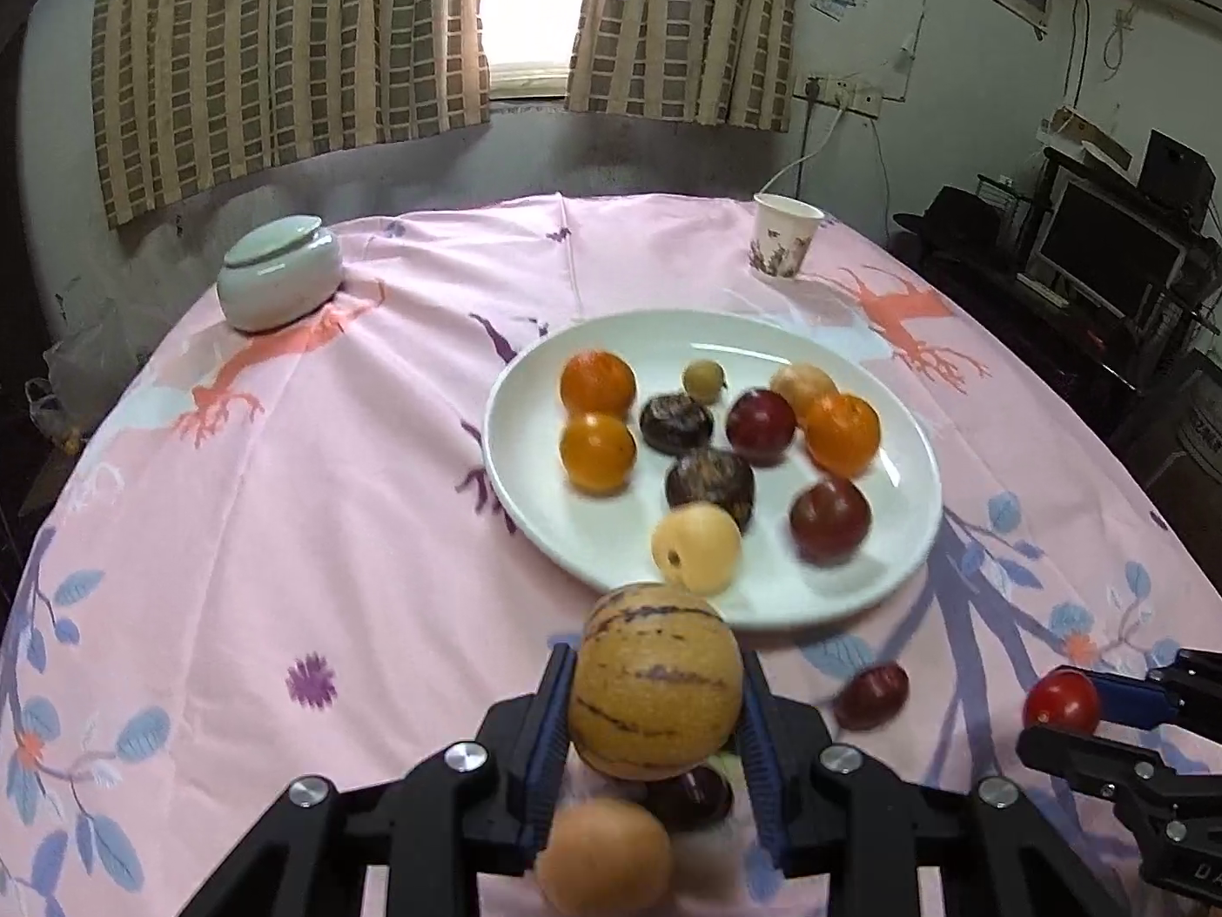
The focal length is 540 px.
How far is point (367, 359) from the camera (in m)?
0.35
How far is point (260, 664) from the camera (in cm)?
19.3
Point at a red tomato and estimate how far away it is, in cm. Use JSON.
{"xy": [1064, 700], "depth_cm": 13.0}
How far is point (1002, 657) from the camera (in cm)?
23.1
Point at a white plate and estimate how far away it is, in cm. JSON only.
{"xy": [600, 539], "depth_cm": 25.3}
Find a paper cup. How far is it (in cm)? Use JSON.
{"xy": [783, 229], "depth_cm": 44.9}
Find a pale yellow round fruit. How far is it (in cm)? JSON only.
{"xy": [696, 543], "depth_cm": 22.1}
